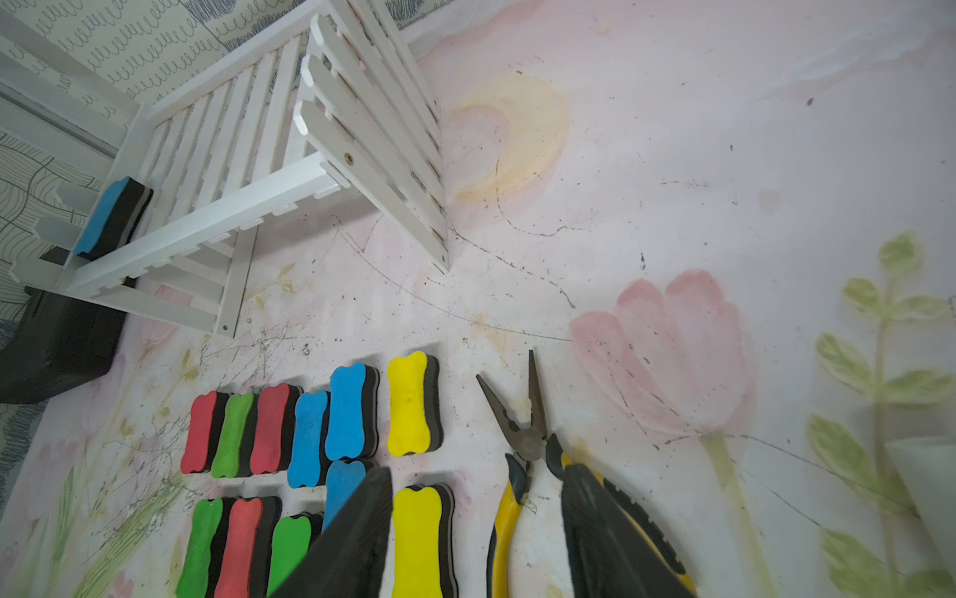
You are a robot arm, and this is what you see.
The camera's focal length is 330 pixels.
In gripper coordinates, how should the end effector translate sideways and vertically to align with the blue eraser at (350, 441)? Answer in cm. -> 10.0 cm left; 13.1 cm down
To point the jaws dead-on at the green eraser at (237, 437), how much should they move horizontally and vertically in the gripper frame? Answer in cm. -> 22.5 cm left; 16.8 cm down
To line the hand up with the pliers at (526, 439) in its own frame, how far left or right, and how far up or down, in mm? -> 34 mm right; 94 mm down
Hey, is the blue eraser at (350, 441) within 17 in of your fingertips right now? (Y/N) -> Y
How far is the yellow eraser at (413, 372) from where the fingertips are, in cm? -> 17.6 cm
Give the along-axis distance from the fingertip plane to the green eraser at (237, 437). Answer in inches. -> 6.4 in
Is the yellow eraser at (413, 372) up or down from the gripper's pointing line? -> down
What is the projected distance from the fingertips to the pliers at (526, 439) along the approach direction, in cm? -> 9.7 cm
